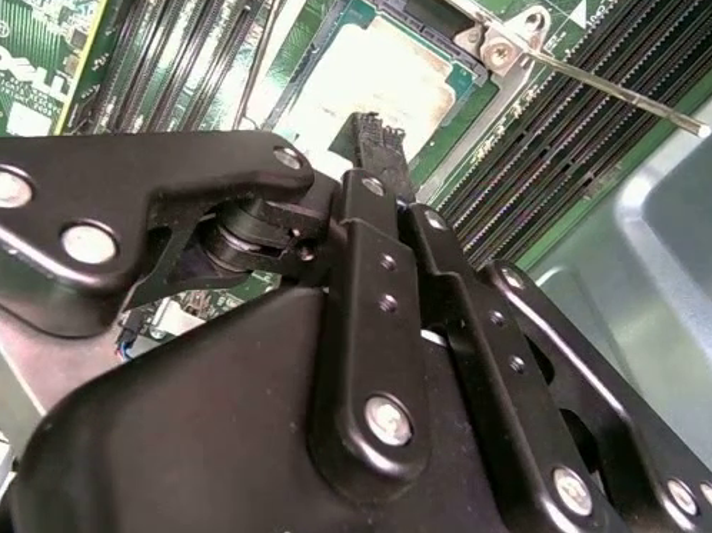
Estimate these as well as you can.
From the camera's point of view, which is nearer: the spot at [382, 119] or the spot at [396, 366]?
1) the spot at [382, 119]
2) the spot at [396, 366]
2
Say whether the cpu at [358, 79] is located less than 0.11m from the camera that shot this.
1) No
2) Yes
1
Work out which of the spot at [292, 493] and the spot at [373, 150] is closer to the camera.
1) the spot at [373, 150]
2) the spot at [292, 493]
2
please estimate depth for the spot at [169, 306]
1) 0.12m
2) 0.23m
2
